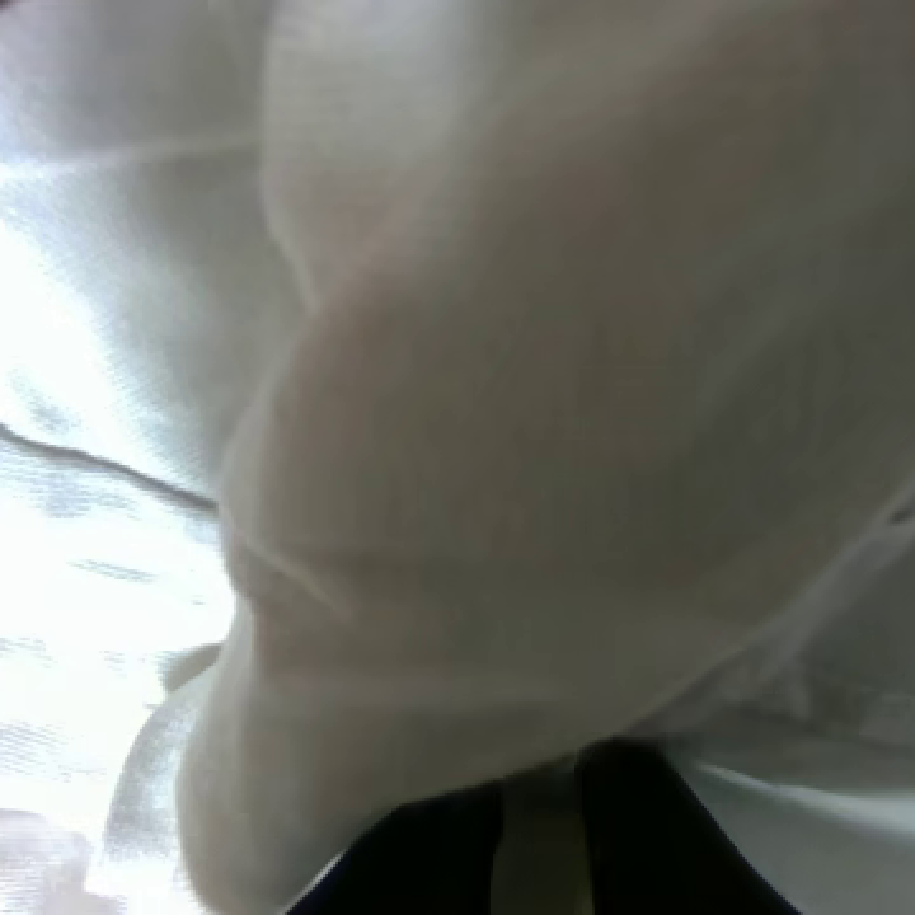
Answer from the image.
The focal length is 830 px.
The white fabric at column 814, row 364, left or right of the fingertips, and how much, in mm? right by 26 mm
